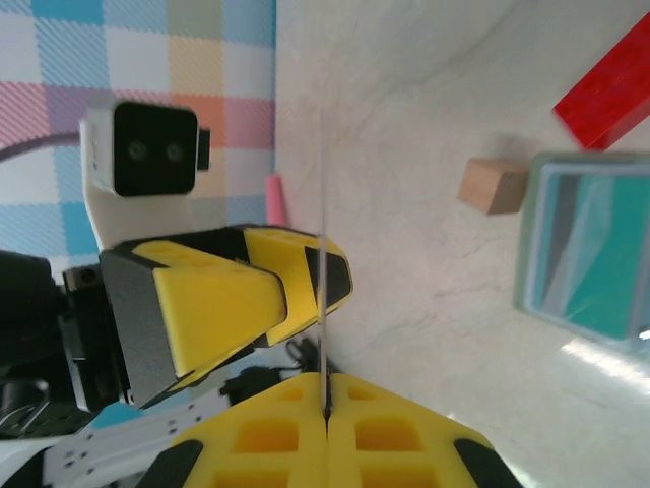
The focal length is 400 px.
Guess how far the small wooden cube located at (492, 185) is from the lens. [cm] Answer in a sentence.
The small wooden cube located at (492, 185) is at a depth of 25.2 cm.
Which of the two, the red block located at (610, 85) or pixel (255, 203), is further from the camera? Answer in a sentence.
Comparing pixel (255, 203) and the red block located at (610, 85), the more distant object is pixel (255, 203).
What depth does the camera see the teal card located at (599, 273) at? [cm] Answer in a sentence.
The estimated depth of the teal card located at (599, 273) from the camera is 21.5 cm.
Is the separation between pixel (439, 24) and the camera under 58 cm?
Yes.
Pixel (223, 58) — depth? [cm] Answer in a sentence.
The distance between the lens and pixel (223, 58) is 67.0 cm.
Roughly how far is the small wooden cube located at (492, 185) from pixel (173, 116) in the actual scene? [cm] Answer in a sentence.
A straight line from the small wooden cube located at (492, 185) to pixel (173, 116) would be 19.1 cm long.
